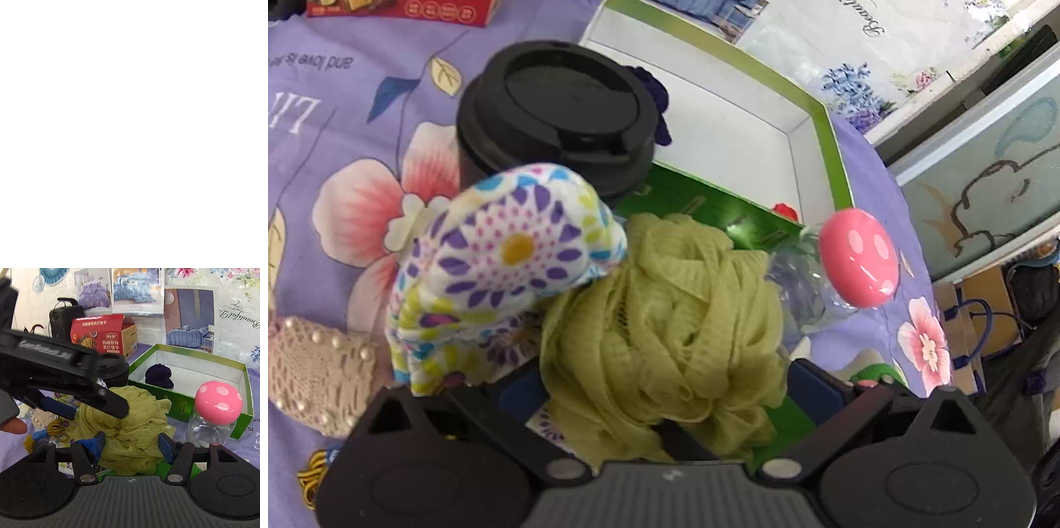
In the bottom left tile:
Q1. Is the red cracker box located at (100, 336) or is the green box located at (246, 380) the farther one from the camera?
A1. the red cracker box

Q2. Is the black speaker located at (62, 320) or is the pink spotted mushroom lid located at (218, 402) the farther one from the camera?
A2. the black speaker

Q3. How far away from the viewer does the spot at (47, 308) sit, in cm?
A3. 64.5 centimeters

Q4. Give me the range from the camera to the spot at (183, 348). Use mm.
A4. 391 millimeters

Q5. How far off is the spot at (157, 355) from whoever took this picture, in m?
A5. 0.452 meters

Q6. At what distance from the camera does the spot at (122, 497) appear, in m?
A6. 0.045 meters

